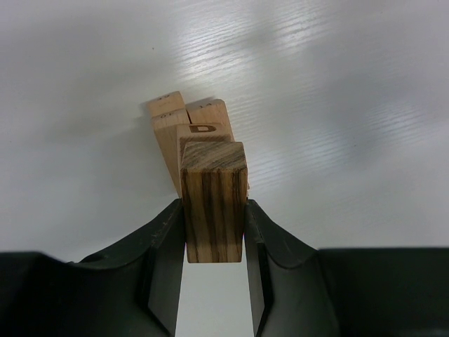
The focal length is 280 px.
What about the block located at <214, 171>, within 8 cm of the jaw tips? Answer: Yes
